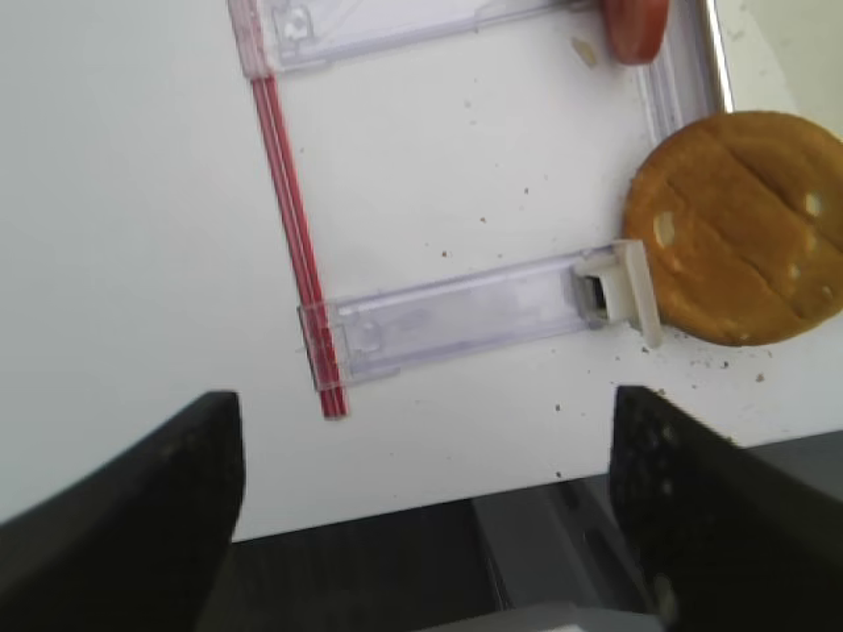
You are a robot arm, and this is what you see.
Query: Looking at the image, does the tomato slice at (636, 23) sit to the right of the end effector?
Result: yes
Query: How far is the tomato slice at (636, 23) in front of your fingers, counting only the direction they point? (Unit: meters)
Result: 0.15 m
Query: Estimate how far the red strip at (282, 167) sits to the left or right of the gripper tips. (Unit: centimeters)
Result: left by 6 cm
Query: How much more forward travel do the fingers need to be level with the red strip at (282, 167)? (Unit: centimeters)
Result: 18 cm
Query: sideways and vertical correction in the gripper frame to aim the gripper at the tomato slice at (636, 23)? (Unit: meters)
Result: right by 0.08 m, up by 0.07 m
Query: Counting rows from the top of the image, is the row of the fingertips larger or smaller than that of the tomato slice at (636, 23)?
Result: larger
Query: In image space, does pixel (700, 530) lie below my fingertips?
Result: yes
